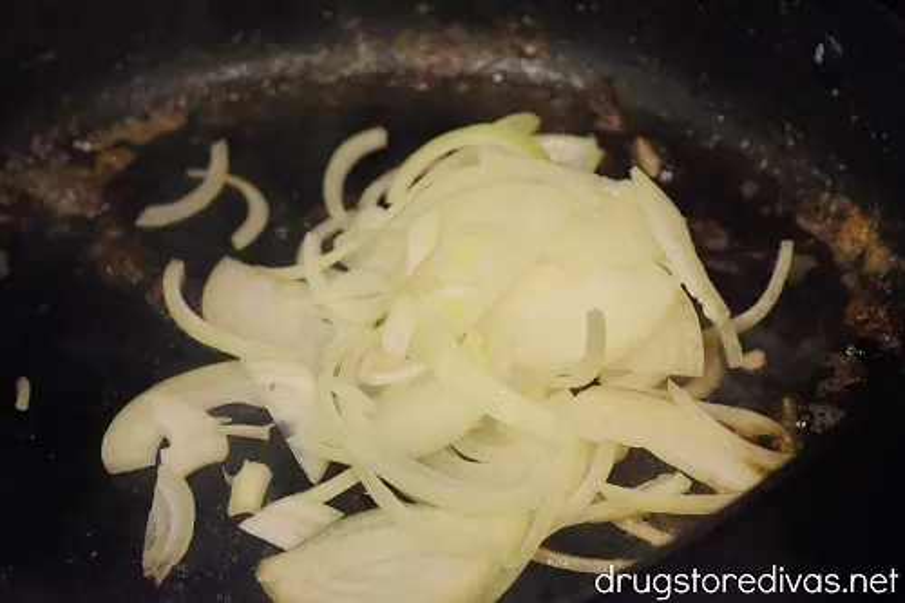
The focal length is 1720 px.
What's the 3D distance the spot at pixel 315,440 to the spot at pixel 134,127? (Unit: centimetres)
~14 cm

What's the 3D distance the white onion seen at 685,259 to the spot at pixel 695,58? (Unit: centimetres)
~10 cm

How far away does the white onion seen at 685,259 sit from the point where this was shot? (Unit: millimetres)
~453 mm

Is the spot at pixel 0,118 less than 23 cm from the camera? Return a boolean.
false

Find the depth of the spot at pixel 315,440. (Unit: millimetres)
~435 mm

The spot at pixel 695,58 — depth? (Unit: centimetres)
~53 cm

